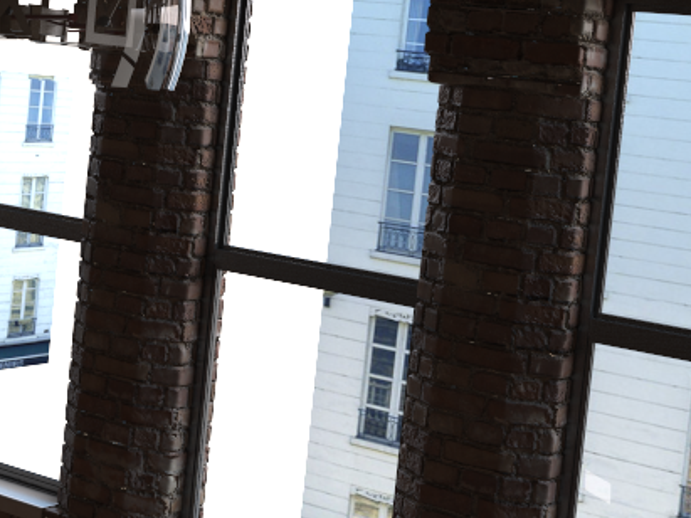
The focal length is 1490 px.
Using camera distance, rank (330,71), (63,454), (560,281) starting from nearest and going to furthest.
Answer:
(560,281)
(330,71)
(63,454)

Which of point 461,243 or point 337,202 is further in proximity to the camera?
point 337,202

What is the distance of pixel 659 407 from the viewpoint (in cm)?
440

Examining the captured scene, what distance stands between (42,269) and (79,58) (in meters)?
3.49

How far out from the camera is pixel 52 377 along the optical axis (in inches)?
228

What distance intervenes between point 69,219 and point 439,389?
1.83 meters

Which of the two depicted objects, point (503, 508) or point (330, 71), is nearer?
point (503, 508)

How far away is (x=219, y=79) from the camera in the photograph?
5252 mm

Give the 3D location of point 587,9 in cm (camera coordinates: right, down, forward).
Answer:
(70, -73, 427)

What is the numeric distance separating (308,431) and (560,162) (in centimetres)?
137

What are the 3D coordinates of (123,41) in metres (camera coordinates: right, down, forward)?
(-0.37, -0.36, 2.47)

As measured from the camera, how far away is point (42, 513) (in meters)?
5.61

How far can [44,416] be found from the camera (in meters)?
5.83

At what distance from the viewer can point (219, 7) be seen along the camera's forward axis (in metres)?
5.18

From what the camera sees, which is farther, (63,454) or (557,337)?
(63,454)

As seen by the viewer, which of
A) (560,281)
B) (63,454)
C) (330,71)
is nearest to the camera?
(560,281)

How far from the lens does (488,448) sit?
14.9ft

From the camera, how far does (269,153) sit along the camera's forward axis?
5.21m

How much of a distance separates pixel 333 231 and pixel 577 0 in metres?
1.26

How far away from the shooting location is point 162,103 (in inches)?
206

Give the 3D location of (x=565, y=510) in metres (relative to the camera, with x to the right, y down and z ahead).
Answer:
(0.68, 0.77, 4.58)

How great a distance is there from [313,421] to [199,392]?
0.49m

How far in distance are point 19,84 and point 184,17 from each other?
3.39 m
